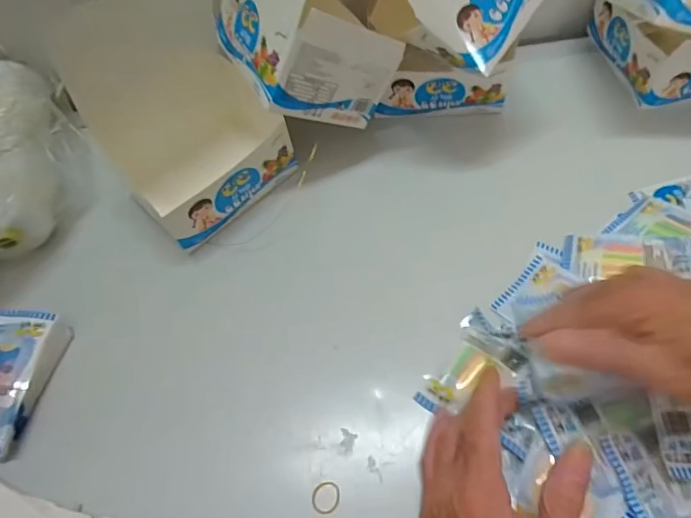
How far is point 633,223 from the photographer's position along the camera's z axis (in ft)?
1.38

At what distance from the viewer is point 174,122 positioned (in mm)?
470

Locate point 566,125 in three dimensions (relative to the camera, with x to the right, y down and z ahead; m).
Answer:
(0.244, -0.147, 0.522)

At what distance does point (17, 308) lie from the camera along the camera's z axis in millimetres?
434

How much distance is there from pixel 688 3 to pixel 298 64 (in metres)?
0.32

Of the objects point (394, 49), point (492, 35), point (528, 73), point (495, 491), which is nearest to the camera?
point (495, 491)

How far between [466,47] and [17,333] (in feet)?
1.38

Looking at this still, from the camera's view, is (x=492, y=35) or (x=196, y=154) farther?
(x=196, y=154)

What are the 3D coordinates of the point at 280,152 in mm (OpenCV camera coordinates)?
(-60, -101, 459)

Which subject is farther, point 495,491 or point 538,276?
point 538,276

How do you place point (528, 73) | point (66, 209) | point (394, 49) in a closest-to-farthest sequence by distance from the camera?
point (394, 49), point (66, 209), point (528, 73)

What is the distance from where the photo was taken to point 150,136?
446 millimetres

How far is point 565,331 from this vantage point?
0.28 metres

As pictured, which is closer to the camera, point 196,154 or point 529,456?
point 529,456

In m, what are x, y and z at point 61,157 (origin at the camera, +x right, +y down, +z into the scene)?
(-0.274, -0.099, 0.487)

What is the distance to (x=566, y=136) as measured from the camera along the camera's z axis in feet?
1.72

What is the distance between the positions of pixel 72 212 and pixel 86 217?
1.3 cm

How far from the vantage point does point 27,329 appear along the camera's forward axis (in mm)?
408

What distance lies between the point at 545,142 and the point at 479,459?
37.3 cm

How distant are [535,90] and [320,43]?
273 mm

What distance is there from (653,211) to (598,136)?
12.8cm

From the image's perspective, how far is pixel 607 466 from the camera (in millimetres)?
324

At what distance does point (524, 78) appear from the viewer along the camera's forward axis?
0.53 meters
